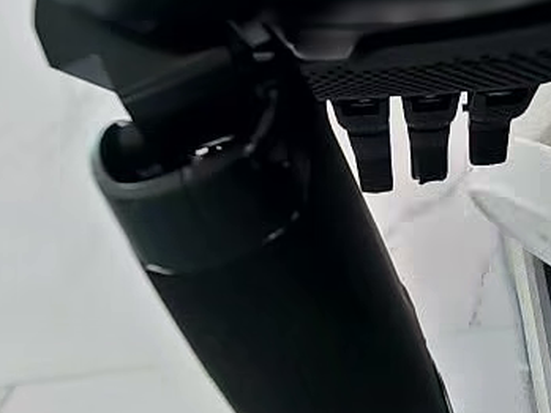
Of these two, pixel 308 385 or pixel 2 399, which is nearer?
pixel 308 385

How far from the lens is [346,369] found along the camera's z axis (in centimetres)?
6.7

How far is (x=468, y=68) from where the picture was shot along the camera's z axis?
0.209ft

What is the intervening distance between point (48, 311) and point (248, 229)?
2.158ft

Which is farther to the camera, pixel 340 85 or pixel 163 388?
pixel 163 388

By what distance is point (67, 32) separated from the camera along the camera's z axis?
5.7 centimetres

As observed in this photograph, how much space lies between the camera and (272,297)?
0.201 feet

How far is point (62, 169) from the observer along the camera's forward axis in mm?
679

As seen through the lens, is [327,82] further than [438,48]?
Yes

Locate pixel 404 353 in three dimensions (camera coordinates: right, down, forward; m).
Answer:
(0.020, 0.023, 0.071)

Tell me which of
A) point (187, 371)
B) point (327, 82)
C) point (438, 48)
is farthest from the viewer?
point (187, 371)

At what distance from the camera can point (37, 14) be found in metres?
0.06

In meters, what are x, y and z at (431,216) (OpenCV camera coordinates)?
(0.197, 0.013, 0.580)

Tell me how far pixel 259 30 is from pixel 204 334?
0.04 meters

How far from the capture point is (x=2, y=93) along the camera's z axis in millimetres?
722

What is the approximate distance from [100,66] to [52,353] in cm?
65.4

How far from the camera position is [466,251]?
561mm

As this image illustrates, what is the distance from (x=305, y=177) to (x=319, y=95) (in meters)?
0.03

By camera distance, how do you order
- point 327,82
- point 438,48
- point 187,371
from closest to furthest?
point 438,48 → point 327,82 → point 187,371

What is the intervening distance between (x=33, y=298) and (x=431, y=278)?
493mm

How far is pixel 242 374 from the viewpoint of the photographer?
67 millimetres

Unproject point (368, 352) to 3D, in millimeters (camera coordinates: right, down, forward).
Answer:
(13, 21, 67)

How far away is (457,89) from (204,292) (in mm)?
53
